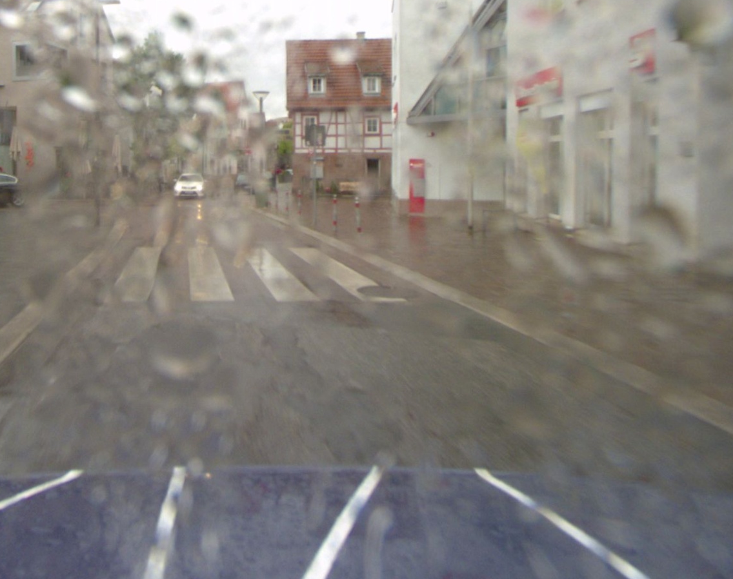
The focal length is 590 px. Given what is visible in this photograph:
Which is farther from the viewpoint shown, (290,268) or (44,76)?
(44,76)

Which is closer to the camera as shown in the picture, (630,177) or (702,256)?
(702,256)

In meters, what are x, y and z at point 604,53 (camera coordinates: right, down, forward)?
(4.08, -4.29, 11.74)

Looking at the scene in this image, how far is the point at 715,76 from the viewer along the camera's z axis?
9.08 m

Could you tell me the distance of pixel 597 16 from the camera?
11.8 m

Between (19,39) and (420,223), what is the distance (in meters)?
27.4

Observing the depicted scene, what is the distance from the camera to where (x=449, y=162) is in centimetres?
2052

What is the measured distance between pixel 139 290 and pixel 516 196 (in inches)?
461

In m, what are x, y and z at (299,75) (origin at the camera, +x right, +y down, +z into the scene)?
(-4.33, -14.08, 38.21)

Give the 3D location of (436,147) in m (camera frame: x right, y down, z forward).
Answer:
(2.10, -4.69, 20.41)

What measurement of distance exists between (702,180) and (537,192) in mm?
6159

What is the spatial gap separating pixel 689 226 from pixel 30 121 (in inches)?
1326

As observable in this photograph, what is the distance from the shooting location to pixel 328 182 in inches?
1508

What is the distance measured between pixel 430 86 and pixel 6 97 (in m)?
26.7

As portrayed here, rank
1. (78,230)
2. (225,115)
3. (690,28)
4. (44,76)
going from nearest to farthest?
(690,28)
(78,230)
(44,76)
(225,115)

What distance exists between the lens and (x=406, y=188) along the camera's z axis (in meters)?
20.7

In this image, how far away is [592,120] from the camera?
12.7 metres

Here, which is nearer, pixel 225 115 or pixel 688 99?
pixel 688 99

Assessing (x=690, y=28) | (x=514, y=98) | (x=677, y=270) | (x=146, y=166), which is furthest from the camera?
(x=146, y=166)

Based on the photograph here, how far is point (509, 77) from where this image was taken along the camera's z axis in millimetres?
17134

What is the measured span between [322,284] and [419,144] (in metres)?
12.4

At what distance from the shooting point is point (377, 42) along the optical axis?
40845mm

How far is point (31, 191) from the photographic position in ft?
70.9
